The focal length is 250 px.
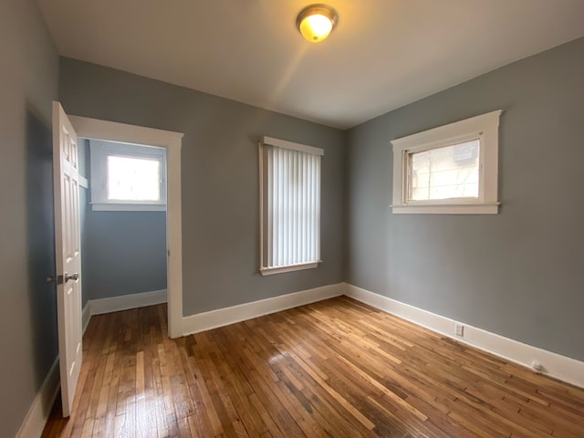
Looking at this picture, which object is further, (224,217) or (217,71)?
(224,217)

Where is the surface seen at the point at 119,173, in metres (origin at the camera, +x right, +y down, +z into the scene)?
(-2.41, -0.63, 3.46)

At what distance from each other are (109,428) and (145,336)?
123 centimetres

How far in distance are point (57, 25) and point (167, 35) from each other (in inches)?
29.3

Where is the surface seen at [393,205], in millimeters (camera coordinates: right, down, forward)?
(1301, -169, 3172)

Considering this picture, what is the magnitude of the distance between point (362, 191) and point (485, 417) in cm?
267

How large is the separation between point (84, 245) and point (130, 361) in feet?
5.58

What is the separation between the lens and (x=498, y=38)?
188cm

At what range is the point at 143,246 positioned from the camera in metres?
3.56

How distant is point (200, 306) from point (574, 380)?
330 cm

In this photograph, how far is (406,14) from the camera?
1651mm

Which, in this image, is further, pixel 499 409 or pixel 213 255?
pixel 213 255

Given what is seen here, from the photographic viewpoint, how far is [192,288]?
269 cm

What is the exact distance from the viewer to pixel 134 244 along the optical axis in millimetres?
3498

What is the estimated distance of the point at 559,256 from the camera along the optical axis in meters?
1.98

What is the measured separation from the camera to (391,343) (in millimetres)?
2510

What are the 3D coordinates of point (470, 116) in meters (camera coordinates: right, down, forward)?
(1.77, -1.02, 2.46)

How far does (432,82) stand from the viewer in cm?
252

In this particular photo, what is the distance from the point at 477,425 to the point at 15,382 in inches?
103

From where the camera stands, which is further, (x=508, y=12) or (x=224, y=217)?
(x=224, y=217)

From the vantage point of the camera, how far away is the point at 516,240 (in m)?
2.20
